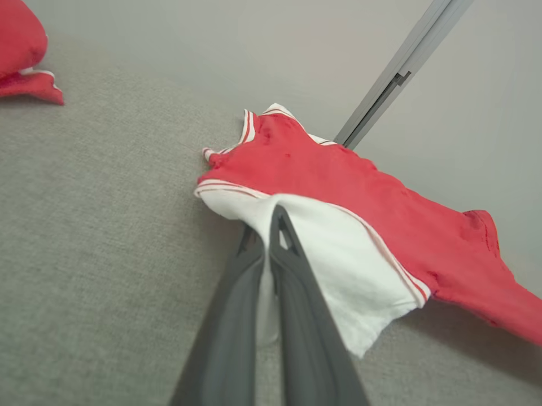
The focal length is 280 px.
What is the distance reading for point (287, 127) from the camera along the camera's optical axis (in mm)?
326

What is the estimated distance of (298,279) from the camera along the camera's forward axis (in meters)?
0.073

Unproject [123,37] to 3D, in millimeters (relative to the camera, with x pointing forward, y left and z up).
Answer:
(595, 325, 366)

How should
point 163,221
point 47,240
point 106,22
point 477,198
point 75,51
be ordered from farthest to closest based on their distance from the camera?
point 477,198 → point 106,22 → point 75,51 → point 163,221 → point 47,240

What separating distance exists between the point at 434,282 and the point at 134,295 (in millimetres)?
195

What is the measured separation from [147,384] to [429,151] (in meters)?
0.782

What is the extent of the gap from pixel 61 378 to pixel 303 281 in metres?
0.118

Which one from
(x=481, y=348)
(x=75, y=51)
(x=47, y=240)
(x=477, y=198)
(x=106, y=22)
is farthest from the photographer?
(x=477, y=198)

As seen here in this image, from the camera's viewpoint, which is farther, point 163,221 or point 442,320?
point 442,320

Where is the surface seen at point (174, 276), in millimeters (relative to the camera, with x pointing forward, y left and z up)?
(165, 57, -43)

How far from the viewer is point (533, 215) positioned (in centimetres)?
80.7

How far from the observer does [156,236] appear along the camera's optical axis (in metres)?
0.177

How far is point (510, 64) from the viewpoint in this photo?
0.563 m

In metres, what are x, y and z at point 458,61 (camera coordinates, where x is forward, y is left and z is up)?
(0.572, -0.404, 0.305)

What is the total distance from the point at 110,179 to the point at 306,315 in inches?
7.10

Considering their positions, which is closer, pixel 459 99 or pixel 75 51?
pixel 75 51

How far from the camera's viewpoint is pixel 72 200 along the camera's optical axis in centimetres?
16.9

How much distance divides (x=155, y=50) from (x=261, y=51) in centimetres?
23.9

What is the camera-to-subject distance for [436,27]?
539mm

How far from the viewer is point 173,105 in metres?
0.305

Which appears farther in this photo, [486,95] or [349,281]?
[486,95]

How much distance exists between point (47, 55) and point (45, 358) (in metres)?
0.296

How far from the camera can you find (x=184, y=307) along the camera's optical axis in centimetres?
15.6
